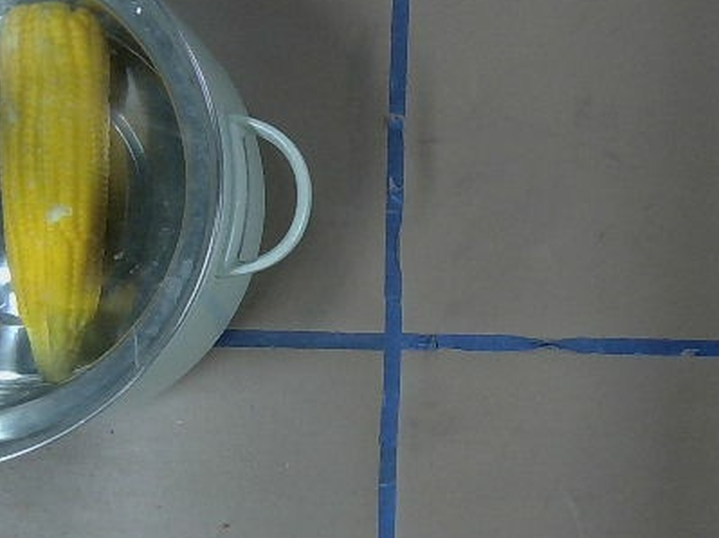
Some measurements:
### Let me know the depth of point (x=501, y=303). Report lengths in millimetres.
493 millimetres.

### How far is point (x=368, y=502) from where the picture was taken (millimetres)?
492 millimetres.

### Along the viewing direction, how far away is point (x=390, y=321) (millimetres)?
494 millimetres.

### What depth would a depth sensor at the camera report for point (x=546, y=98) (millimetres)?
494 millimetres.

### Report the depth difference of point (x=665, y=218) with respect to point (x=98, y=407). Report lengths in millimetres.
136 millimetres.

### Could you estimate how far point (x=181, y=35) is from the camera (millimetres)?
364 millimetres.

